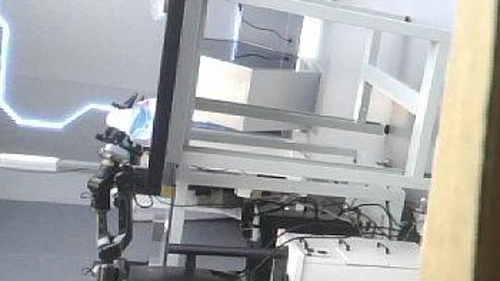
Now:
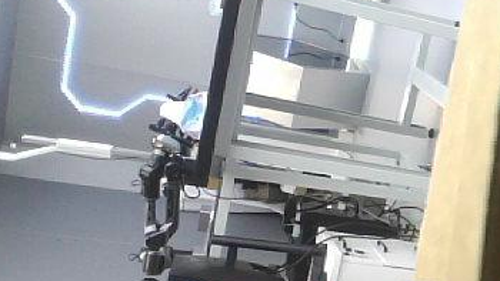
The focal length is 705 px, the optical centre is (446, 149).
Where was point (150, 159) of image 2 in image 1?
[99, 170]
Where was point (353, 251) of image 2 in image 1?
[315, 252]
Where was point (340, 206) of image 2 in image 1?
[299, 207]
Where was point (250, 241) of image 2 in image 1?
[208, 248]
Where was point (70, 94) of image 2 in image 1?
[9, 109]
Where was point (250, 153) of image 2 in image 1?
[203, 158]
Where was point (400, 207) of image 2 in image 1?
[360, 205]
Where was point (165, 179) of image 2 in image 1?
[115, 189]
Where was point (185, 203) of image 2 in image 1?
[137, 213]
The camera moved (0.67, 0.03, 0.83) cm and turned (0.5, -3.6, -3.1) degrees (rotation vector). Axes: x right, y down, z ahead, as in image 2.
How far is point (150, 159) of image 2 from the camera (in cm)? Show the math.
Same point in image 1: (99, 170)
Lens distortion: small
With the camera's turn undone = (99, 170) rotated by (-0.5, 3.6, 3.1) degrees = (152, 158)
Parallax in x = 152 - 150 = 2 px, too small to triangulate
Depth by eye ≈ 278.0 cm
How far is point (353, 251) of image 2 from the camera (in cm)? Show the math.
Same point in image 1: (315, 252)
Lens distortion: small
With the camera's turn undone = (315, 252) rotated by (-0.5, 3.6, 3.1) degrees = (355, 251)
Parallax in x = 355 - 353 = 2 px, too small to triangulate
Depth by eye ≈ 252.9 cm
